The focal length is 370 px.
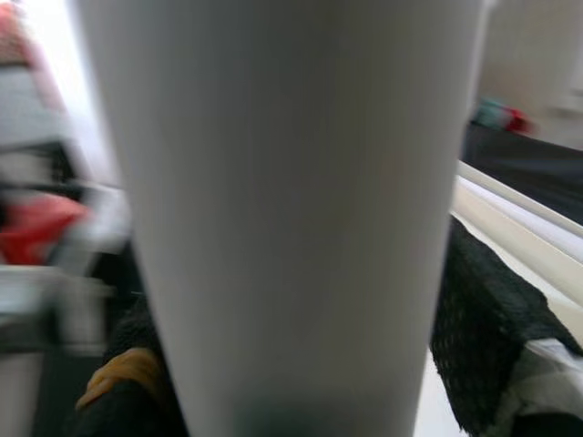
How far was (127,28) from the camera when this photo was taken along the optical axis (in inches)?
1.84

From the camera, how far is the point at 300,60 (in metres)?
0.045

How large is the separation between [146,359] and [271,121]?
46mm

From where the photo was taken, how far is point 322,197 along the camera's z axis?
0.165ft

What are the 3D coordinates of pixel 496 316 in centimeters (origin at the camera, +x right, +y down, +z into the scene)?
(3.3, 1.6, 6.0)

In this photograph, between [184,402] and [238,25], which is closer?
[238,25]

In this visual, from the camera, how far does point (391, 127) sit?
0.049 meters

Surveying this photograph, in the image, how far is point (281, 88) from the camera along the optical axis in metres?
0.046

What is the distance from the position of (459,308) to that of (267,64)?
2.08 inches

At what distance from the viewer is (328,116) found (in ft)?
0.154

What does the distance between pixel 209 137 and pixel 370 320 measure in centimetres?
3.8

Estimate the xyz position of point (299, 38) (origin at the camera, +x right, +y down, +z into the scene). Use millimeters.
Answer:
(1, -21, 44)

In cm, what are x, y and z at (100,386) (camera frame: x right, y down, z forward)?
(-3.2, 2.8, 6.1)

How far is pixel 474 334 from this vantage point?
0.063 metres

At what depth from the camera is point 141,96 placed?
50mm

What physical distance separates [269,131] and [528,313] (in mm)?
50

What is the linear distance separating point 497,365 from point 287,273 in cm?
3.8

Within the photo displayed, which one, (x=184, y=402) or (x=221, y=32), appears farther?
(x=184, y=402)

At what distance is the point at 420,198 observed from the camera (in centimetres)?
5.5
